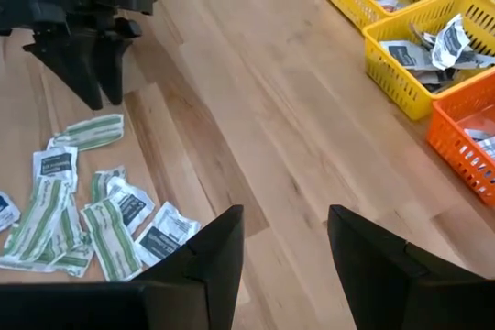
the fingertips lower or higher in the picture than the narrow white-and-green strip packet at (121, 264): higher
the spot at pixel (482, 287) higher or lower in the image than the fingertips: lower
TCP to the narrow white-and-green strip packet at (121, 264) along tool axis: 125 millimetres
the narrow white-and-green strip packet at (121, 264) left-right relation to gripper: left
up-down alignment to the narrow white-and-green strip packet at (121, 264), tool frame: down: 124 millimetres
